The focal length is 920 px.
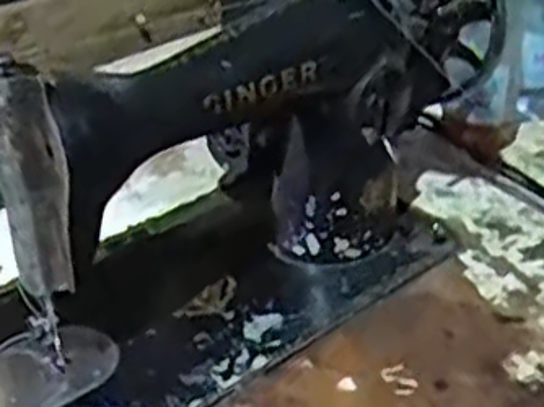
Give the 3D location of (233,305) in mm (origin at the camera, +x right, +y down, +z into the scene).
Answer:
(-25, 68, 614)

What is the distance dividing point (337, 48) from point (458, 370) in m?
0.21

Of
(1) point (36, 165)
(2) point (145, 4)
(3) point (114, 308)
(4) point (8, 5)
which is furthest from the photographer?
(2) point (145, 4)

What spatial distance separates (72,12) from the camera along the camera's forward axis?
103.7cm

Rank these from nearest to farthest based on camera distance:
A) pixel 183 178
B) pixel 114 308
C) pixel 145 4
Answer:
pixel 114 308 → pixel 183 178 → pixel 145 4

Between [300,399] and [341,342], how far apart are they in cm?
5.7

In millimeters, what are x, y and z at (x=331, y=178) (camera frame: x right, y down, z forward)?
(41, -17, 626)

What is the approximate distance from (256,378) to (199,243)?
134 mm

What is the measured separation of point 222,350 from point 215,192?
18.2 centimetres

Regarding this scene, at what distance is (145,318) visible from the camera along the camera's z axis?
597 mm

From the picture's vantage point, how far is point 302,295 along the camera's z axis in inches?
24.25

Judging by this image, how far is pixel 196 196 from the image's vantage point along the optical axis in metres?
0.72

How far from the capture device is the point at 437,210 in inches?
27.56

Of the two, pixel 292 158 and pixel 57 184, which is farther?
pixel 292 158

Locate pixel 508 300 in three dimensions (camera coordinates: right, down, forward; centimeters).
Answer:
(16.1, 6.6, 61.3)

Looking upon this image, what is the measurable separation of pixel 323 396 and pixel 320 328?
6.2 centimetres

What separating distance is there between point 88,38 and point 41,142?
617mm

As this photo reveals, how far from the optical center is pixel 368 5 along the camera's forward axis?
590 millimetres

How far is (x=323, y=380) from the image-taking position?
0.55 meters

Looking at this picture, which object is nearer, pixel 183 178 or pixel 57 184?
pixel 57 184

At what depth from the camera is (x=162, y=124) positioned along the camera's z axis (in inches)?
20.18

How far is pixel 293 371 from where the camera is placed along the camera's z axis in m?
0.56
